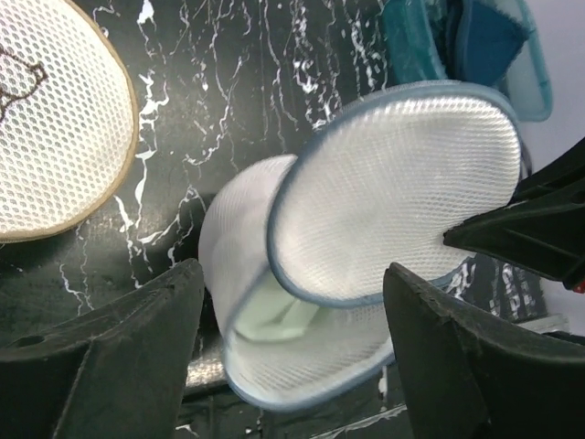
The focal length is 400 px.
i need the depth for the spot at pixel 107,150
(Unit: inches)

The spot at pixel 107,150 lies at roughly 10.0 inches from the camera.

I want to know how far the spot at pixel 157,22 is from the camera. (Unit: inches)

By my estimate, the spot at pixel 157,22 is 14.9 inches from the camera.

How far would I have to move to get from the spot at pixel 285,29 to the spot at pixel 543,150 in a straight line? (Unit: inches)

The actual distance between the spot at pixel 285,29 and the spot at pixel 543,150 is close to 23.9 inches.

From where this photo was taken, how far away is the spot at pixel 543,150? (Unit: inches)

The camera depth at the spot at pixel 543,150 is 30.8 inches.

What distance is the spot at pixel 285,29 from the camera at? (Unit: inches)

Seen from the camera, the spot at pixel 285,29 lies at a depth of 18.6 inches.

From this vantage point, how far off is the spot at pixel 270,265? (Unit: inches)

The range from the camera to the spot at pixel 270,265 is 8.7 inches.

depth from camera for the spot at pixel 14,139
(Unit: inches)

The distance between the lens and the spot at pixel 14,139 is 8.6 inches.

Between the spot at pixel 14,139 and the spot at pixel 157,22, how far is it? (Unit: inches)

Between the spot at pixel 157,22 and the spot at pixel 14,139, the distance is 8.6 inches.

